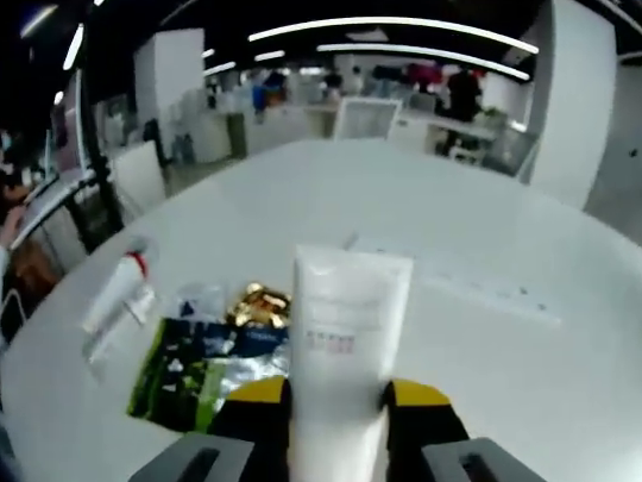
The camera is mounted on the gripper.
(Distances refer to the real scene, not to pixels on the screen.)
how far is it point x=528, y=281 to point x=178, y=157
approximately 4187 mm
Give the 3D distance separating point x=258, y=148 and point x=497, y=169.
approximately 2352 mm
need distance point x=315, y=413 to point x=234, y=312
approximately 168 mm
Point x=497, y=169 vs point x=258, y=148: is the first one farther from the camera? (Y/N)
N
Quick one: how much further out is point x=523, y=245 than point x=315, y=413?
approximately 235 mm
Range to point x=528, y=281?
approximately 256 mm
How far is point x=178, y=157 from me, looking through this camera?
approximately 3328 mm
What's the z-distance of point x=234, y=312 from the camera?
approximately 236 mm
